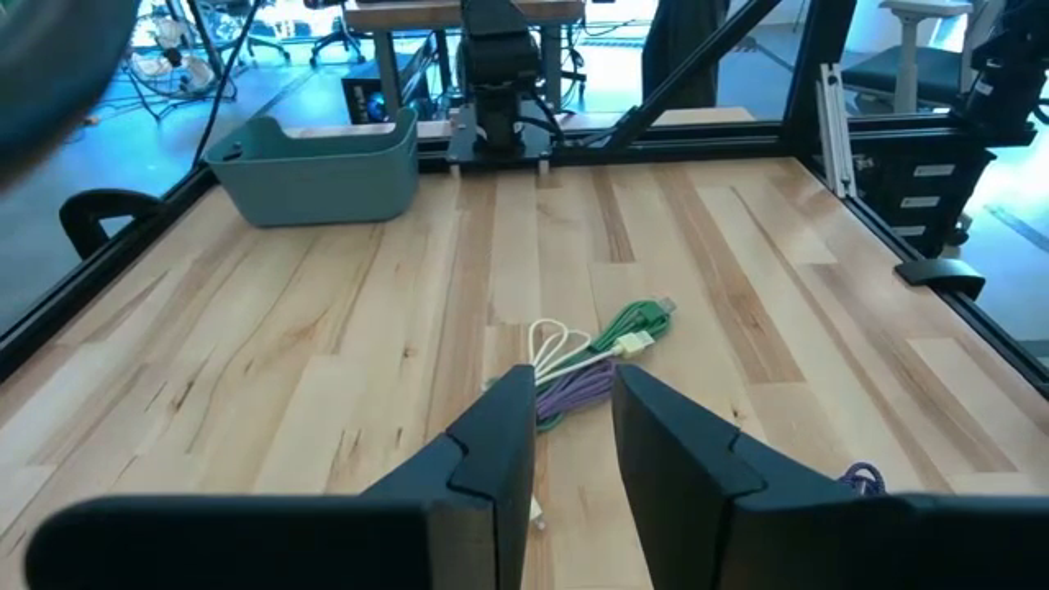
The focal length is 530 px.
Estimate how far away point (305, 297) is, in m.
0.474
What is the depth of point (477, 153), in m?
0.651
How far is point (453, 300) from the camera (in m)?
0.459
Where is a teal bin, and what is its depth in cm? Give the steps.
Position in the image: (340, 179)
Opposite edges: (216, 175), (417, 163)
Size in pixels = sqrt((417 - 216)^2 + (175 - 163)^2) = 201 px
Physical size ≈ 20.4 cm
Depth = focal length * physical size / size in pixels = 530 * 20.4 / 201 = 53.8 cm
